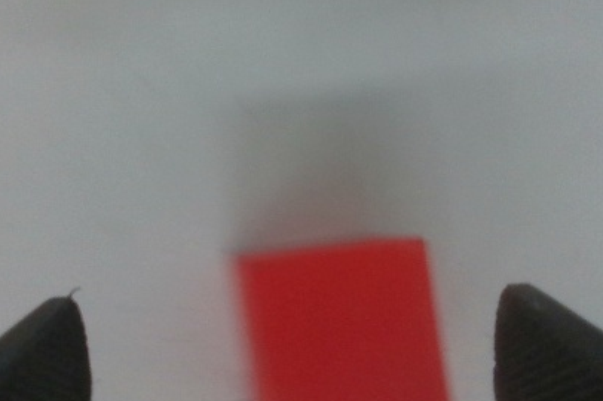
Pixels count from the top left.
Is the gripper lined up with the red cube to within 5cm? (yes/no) yes
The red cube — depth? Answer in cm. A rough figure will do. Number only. 17
